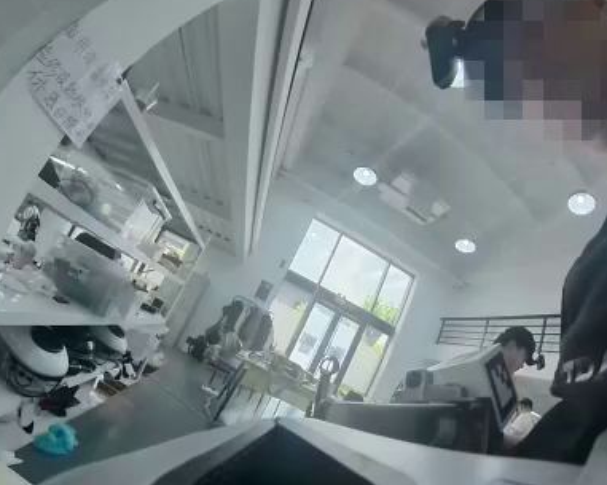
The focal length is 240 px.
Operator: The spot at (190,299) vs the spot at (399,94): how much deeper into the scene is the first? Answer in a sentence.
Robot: It's 125 centimetres deeper.
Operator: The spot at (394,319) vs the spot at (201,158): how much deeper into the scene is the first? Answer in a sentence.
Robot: It's 336 centimetres deeper.
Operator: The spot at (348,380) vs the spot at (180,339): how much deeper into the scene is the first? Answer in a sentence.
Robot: It's 98 centimetres deeper.
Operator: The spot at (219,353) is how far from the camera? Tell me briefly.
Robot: Looks like 342 centimetres.
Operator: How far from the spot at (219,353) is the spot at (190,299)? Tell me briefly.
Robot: Just about 230 centimetres.
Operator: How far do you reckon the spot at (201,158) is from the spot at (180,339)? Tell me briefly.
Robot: Around 400 centimetres.
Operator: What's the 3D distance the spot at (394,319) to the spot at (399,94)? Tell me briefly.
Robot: approx 539 centimetres
